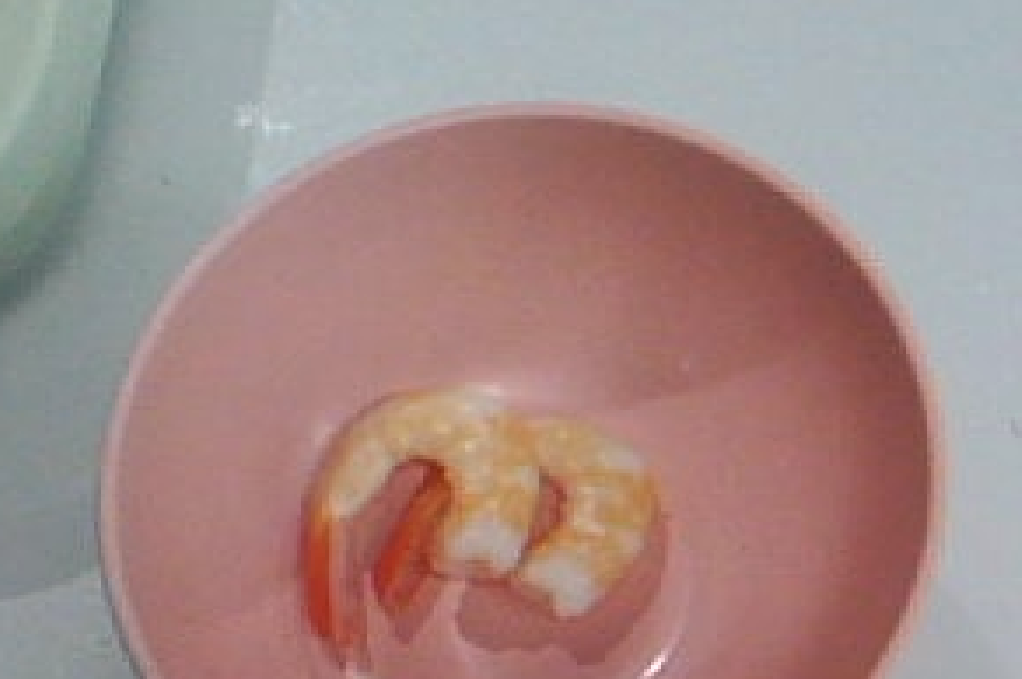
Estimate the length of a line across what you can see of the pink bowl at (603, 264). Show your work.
Real size ~ 13.3 cm
Edge pixels: (103, 493), (939, 493)
Apparent size = 939 - 103 = 836 px
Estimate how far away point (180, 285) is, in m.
0.290
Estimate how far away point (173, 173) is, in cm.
36.9
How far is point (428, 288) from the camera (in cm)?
31.9
